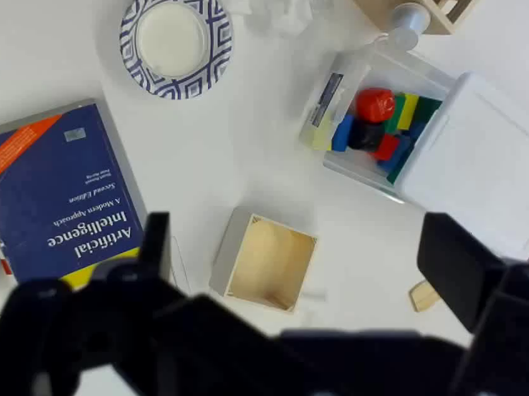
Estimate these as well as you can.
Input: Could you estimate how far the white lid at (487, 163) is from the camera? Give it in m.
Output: It's 0.715 m away.
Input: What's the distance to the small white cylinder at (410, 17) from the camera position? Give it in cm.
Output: 58.1 cm or so.
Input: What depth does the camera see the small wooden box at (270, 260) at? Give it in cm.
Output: Maybe 79.6 cm.
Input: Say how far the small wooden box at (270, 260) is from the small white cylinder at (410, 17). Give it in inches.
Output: I get 17.0 in.
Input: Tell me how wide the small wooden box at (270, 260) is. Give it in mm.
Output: Around 148 mm across.
